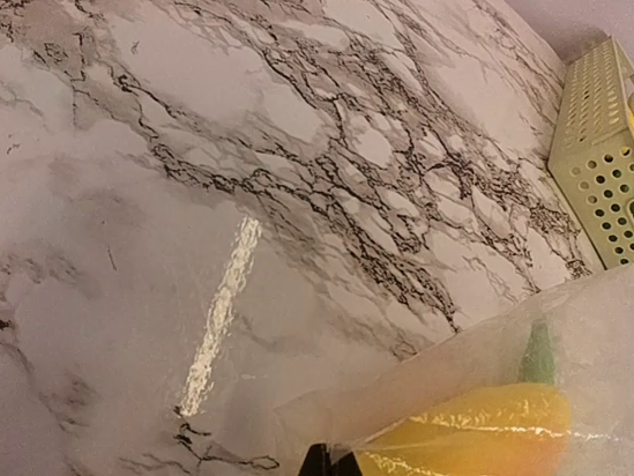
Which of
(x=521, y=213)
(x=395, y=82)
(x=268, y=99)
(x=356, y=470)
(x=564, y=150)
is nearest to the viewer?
(x=356, y=470)

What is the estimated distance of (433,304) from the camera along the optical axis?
17.9 centimetres

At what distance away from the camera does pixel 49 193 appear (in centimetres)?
11.3

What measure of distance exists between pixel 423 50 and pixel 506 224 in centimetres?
13.0

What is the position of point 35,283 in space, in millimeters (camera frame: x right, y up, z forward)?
(-92, -14, 104)

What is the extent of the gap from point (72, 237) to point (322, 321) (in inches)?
3.85

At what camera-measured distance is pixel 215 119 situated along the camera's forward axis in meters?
0.152

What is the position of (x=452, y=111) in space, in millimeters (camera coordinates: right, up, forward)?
(86, 82, 232)

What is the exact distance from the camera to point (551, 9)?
37.4 cm

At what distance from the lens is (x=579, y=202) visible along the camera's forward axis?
273 millimetres

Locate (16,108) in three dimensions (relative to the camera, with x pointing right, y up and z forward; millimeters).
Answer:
(-114, 51, 113)

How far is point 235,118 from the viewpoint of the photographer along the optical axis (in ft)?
0.513

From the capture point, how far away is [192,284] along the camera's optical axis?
0.426 ft

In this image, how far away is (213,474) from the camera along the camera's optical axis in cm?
11.3

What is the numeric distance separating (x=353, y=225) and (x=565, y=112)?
29.4 centimetres

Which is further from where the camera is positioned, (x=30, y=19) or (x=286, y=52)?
(x=286, y=52)

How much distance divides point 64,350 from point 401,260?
0.469 ft

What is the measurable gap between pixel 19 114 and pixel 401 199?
173mm

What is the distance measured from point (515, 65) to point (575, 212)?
150mm

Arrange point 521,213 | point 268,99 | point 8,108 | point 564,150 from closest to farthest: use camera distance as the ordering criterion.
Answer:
point 8,108
point 268,99
point 521,213
point 564,150

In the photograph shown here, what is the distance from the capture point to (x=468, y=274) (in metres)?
0.196

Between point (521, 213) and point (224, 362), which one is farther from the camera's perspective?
point (521, 213)

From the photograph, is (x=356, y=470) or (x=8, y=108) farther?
(x=8, y=108)
